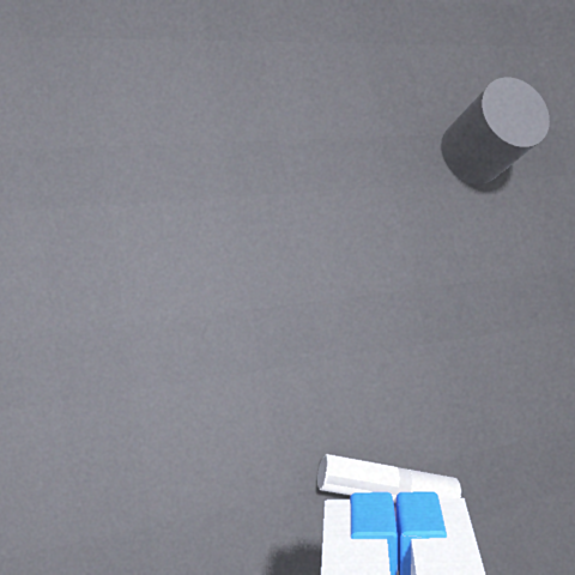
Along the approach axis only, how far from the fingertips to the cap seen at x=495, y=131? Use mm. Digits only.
99
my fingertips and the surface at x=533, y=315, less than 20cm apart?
Yes.
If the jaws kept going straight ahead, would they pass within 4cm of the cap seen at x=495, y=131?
No.
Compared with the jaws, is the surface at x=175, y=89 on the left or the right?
left
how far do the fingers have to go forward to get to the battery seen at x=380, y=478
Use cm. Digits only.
4.7
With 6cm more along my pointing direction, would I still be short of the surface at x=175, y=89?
Yes.
